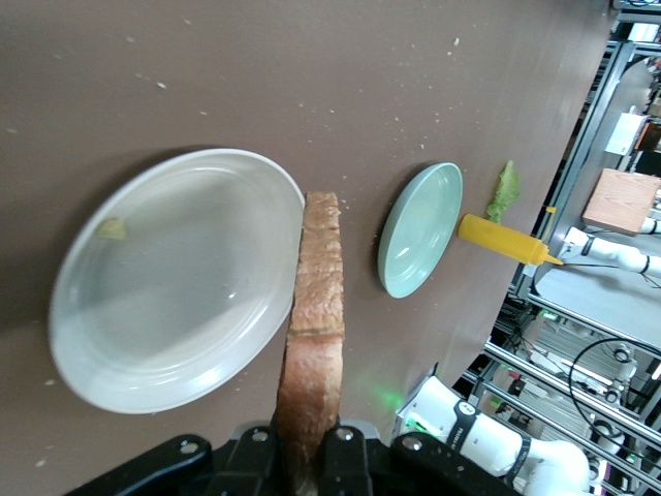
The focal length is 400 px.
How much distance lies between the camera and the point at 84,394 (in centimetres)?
24.3

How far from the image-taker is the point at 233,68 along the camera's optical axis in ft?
0.856

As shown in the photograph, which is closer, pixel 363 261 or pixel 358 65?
pixel 358 65

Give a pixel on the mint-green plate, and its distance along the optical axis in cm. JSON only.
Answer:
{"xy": [418, 233], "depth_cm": 59.8}

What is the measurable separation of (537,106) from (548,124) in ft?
0.596

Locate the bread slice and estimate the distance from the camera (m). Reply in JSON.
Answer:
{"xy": [315, 341], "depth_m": 0.124}

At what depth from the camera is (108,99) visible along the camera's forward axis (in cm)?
21.1

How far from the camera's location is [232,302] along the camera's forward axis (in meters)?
0.335

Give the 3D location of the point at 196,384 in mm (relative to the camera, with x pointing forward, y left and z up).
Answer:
(321, 111, -107)

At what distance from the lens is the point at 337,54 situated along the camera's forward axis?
32.8cm

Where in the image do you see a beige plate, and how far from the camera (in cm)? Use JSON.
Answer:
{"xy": [165, 279], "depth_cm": 27.2}

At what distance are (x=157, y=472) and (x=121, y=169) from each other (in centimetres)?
18.4

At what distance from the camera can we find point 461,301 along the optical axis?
1006 millimetres

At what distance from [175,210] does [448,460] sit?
0.726ft

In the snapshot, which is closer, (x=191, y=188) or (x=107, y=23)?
(x=107, y=23)

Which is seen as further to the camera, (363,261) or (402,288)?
(402,288)

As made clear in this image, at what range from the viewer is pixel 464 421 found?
3.011ft

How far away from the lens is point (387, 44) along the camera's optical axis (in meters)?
0.376

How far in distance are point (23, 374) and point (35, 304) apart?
0.151 feet

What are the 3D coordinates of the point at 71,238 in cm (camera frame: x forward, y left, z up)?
(22.2, 14.7, 0.8)
